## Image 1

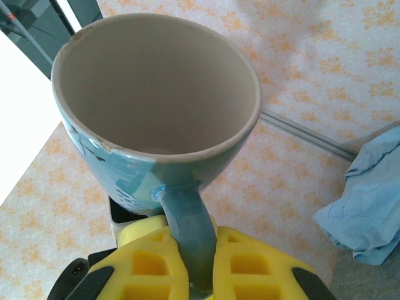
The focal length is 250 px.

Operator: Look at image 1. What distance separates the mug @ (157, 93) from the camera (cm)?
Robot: Roughly 14.8 centimeters
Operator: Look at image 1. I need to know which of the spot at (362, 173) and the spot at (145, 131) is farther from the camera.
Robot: The spot at (362, 173)
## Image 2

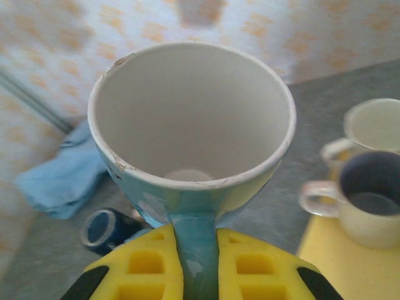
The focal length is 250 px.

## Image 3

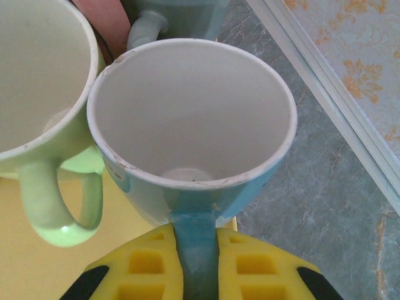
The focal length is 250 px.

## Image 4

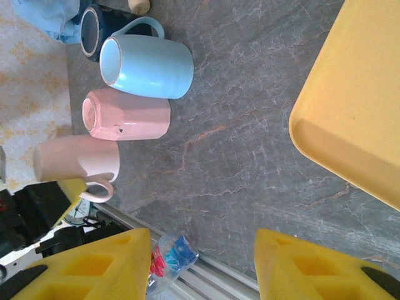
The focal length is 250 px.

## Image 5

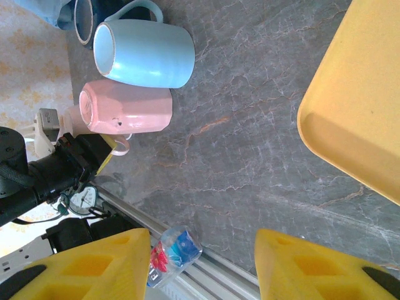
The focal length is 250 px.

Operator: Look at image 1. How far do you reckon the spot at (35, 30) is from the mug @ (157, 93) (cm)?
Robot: Roughly 280.9 centimeters
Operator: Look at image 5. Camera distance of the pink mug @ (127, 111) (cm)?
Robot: Roughly 32.1 centimeters
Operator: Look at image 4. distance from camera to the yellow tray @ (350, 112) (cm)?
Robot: Roughly 21.2 centimeters
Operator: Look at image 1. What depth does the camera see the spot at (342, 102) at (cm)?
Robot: Roughly 63.3 centimeters
